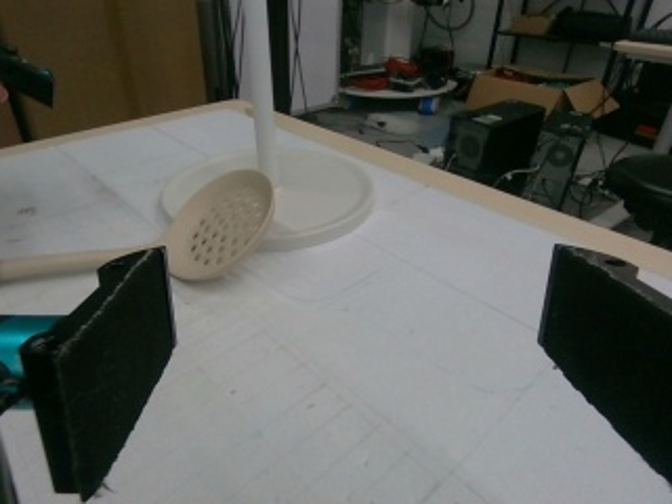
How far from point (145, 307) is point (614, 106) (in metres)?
2.89

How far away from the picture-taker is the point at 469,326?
0.31m

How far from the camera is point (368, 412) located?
0.24 metres

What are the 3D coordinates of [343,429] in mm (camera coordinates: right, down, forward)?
(4, 92, 236)

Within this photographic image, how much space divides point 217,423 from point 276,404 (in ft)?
0.11

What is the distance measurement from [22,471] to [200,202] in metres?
0.23

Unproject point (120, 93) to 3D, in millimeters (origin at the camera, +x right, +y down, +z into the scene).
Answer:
(-920, -678, 1890)

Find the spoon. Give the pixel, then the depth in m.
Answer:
(211, 236), 0.357 m

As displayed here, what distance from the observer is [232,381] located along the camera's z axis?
0.849 feet

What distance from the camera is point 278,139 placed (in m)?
0.60

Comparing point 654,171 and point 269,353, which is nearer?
point 269,353

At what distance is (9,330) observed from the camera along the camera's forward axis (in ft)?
0.22

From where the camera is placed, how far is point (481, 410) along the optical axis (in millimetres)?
250

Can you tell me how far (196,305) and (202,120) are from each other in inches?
16.88

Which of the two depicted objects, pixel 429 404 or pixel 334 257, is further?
pixel 334 257

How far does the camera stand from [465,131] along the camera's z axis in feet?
5.42

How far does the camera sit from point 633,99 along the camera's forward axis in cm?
244.0

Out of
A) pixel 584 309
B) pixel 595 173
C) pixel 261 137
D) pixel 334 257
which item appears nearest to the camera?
pixel 584 309
